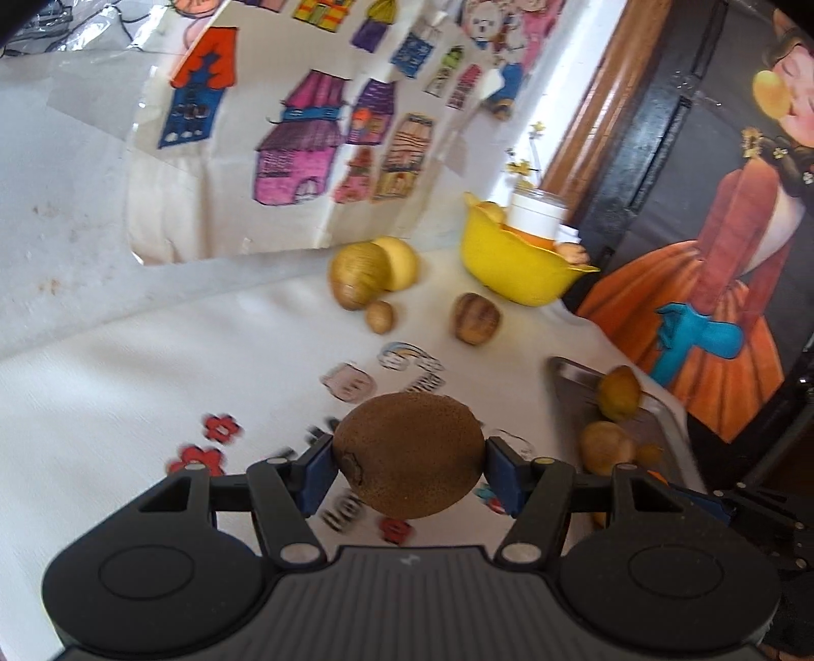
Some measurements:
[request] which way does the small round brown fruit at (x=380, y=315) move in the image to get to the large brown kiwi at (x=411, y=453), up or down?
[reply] down
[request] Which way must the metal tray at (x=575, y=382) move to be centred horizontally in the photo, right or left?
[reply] left
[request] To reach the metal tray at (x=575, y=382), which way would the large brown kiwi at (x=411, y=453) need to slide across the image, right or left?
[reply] right
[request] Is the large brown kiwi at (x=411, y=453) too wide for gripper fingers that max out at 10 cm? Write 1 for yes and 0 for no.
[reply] 0
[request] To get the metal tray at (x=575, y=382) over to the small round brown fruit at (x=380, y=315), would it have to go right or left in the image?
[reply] left
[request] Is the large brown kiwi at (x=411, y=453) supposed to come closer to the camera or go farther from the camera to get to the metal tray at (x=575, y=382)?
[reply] farther
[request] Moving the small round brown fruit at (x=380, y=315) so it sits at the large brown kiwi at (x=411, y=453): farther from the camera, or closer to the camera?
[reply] closer
